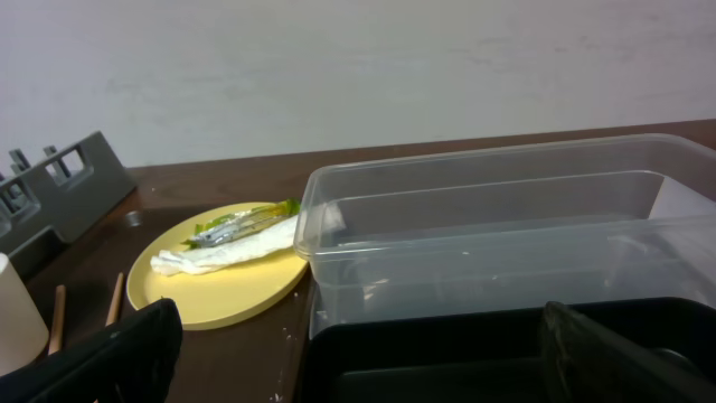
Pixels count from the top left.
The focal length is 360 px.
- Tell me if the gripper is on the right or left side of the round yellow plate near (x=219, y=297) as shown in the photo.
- right
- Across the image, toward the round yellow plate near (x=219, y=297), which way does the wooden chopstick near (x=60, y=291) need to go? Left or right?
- right
